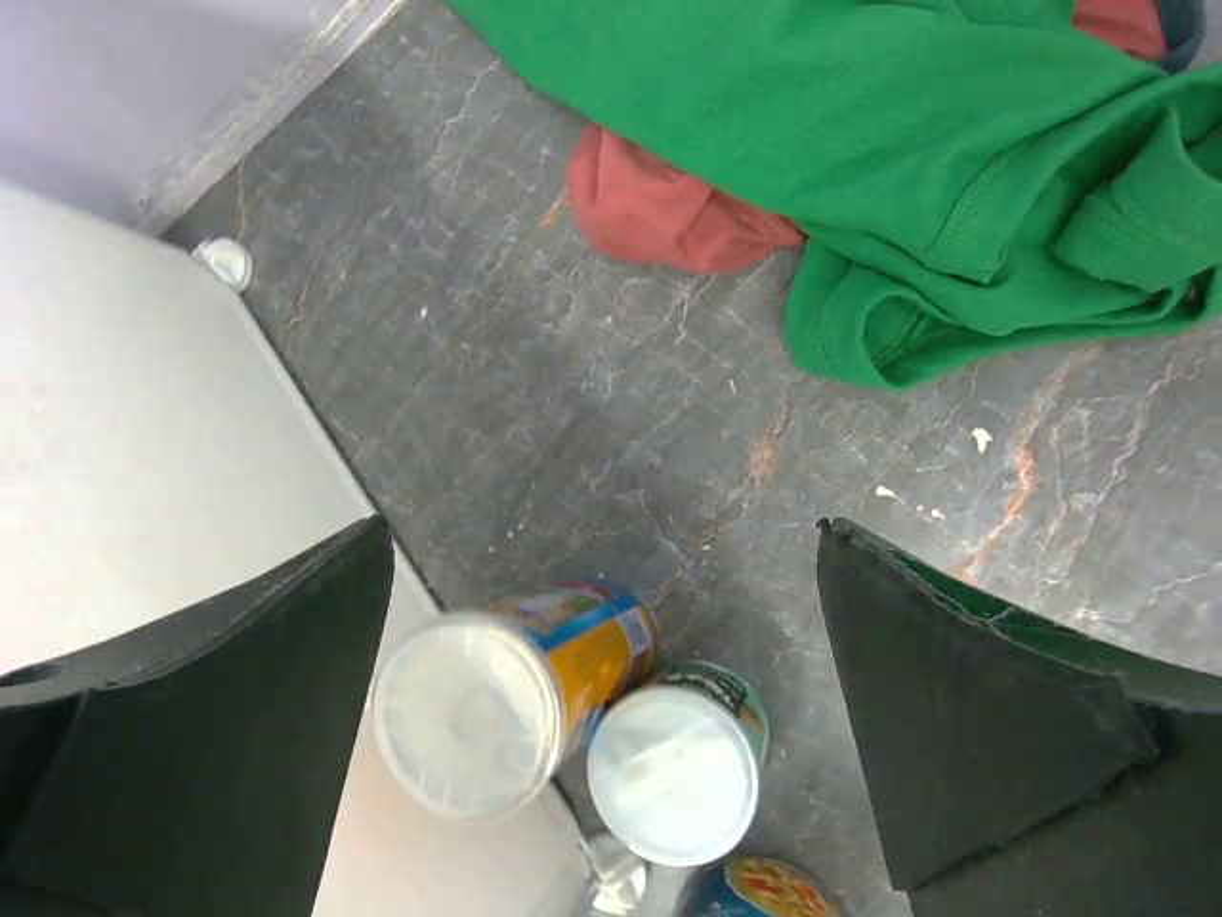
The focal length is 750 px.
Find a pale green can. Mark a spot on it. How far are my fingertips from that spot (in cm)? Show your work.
Where the fingertips would meet: pixel (601, 545), depth ≈ 14.9 cm
Pale green can: pixel (673, 768), depth ≈ 28.8 cm
Forward = object depth − fingertip depth = 28.8 − 14.9 = 13.9 cm
Right of the fingertips ≈ 2.6 cm
Down from the fingertips ≈ 10.3 cm
Straight-line distance = √(forward² + right² + down²) = √(13.9² + 2.6² + 10.3²) = 17.5 cm
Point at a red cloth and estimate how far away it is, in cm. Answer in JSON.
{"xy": [669, 199], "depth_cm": 33.3}
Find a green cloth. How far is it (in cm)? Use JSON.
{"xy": [898, 134], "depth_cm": 28.9}
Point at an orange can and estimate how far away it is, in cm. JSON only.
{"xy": [499, 700], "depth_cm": 23.5}
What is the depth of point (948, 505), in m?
0.33
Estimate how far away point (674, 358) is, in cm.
36.9
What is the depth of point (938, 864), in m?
0.09
